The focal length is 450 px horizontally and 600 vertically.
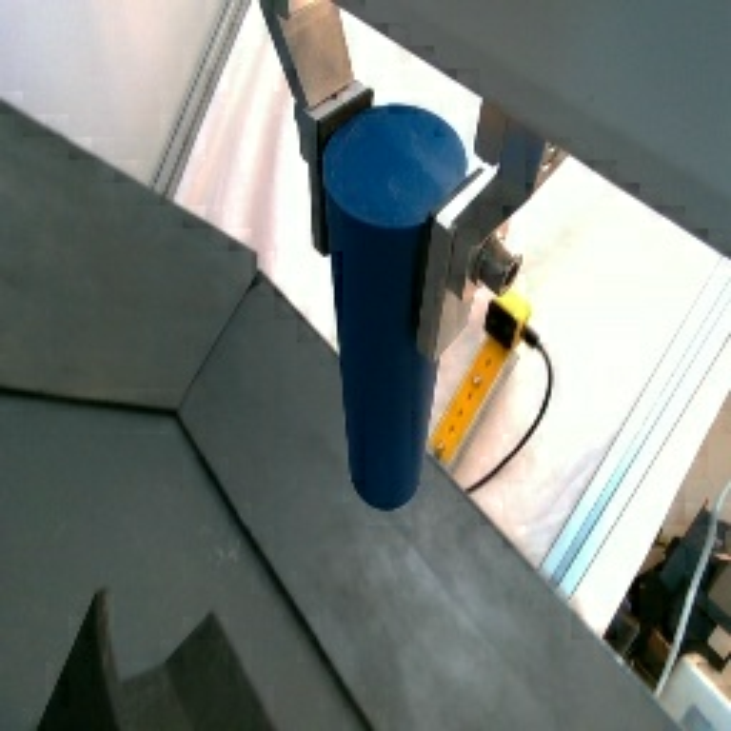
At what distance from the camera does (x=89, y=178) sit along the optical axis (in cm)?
48.5

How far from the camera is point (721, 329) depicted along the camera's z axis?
1.601 ft

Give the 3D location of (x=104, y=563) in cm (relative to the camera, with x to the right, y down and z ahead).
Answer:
(-19.7, 11.4, 34.5)

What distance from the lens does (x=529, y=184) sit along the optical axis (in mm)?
97

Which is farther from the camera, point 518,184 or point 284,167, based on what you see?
point 284,167

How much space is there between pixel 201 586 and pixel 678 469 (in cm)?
51.0

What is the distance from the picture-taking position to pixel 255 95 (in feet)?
2.944

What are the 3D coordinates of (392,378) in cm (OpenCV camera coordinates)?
(1.2, 0.3, 15.2)

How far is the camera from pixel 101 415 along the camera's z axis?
474mm

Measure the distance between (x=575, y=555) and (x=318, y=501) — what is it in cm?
29.2

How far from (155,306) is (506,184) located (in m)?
0.522

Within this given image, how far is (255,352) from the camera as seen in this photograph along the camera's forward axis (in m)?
0.606

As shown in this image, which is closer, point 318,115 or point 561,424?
point 318,115

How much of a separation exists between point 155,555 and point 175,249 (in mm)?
308

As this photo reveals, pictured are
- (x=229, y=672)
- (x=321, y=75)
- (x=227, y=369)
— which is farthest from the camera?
(x=227, y=369)

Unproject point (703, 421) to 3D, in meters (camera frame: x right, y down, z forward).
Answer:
(0.389, 0.044, 0.496)

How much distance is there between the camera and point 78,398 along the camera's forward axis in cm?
45.9

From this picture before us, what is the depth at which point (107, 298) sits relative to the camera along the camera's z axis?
0.489 m

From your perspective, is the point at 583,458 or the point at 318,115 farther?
the point at 583,458

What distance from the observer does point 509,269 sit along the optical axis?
0.357ft

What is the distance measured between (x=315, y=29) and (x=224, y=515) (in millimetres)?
434

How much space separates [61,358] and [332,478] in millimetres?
295

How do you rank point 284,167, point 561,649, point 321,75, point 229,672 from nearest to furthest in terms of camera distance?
point 321,75 < point 229,672 < point 561,649 < point 284,167
